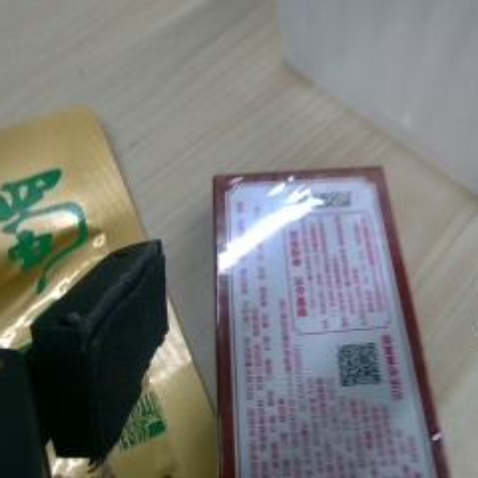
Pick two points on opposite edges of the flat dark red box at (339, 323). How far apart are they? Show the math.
Physical size ≈ 5.9 cm
Opposite edges: (215, 326), (416, 322)
Size in pixels = √((416 - 215)² + (326 - 322)²) = 201 px
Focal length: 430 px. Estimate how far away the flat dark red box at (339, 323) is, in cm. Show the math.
Depth = focal length × physical size / size in pixels = 430 × 5.9 / 201 = 12.6 cm
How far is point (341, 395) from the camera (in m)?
0.12
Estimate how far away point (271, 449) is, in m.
0.11
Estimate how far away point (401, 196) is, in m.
0.17
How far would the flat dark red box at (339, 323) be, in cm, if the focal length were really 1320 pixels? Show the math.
Depth = focal length × physical size / size in pixels = 1320 × 5.9 / 201 = 38.7 cm
